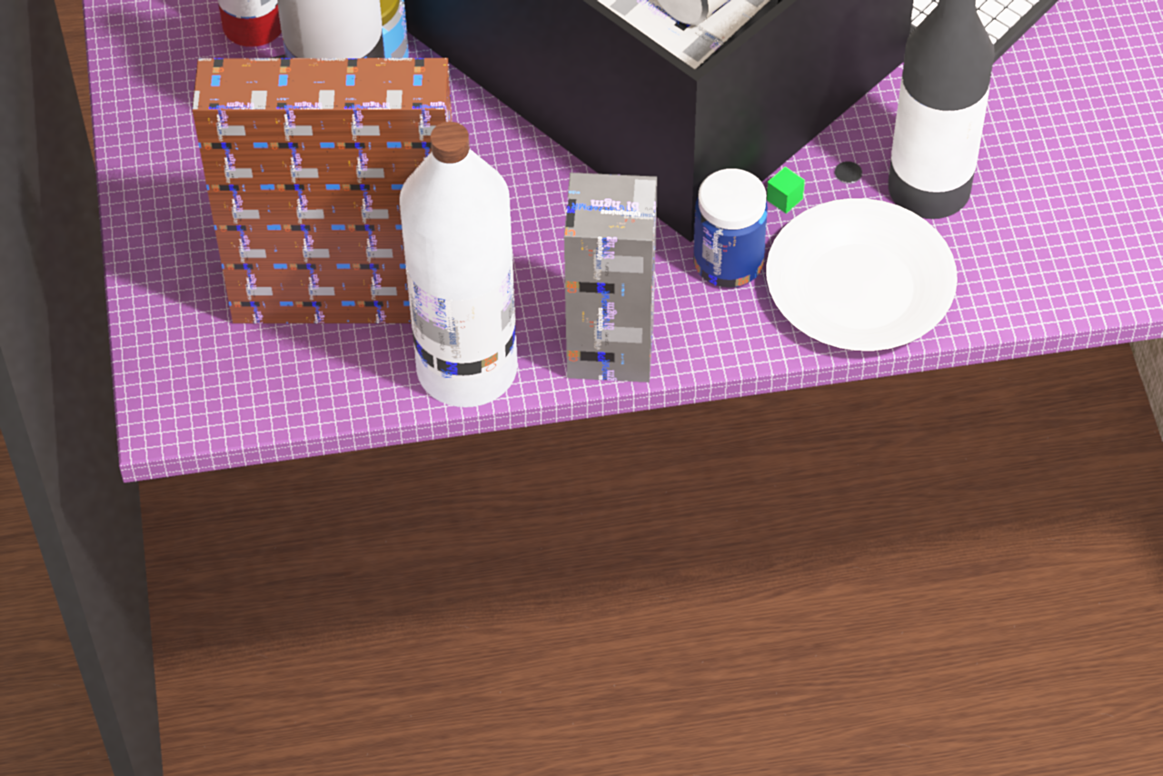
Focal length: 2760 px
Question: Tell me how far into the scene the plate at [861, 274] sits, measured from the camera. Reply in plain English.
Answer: Looks like 2.46 m.

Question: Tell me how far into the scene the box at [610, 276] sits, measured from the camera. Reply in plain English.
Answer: Looks like 2.28 m.

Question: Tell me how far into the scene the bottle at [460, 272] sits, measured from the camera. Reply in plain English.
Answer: Looks like 2.23 m.

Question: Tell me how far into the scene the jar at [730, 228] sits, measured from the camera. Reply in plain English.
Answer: Looks like 2.38 m.

